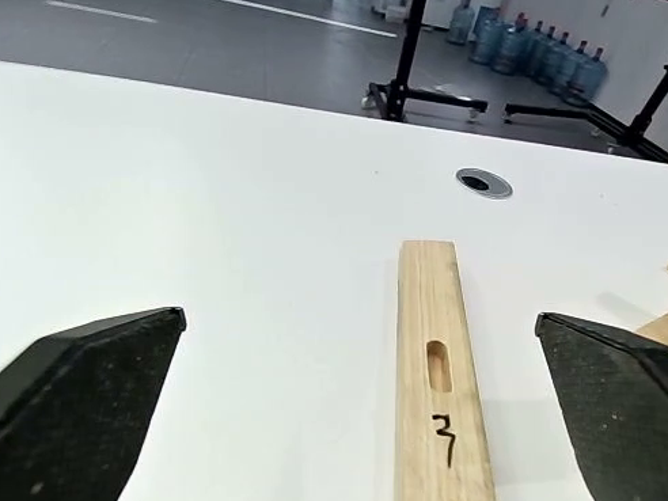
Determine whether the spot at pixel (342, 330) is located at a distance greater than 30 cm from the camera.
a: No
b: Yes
a
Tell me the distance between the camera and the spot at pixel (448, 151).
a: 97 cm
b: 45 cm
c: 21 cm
b
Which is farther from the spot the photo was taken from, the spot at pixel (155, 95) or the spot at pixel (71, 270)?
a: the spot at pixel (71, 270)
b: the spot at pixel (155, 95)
b
